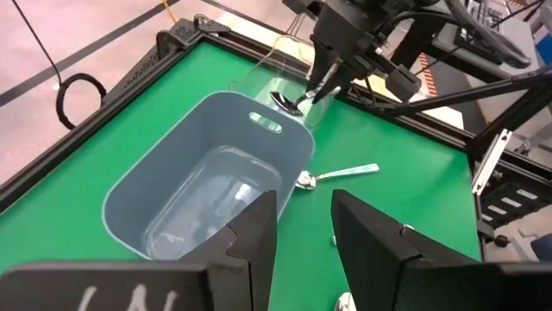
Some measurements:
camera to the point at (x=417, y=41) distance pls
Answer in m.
I'd estimate 0.941 m.
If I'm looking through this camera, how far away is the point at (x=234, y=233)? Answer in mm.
Roughly 71 mm.
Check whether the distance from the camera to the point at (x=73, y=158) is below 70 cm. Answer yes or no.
Yes.
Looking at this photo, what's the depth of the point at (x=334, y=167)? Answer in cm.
Close to 55.9 cm.
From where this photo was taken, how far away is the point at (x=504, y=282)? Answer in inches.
Estimated at 1.4 in.
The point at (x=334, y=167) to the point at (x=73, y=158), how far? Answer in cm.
Somewhere around 45.5 cm.
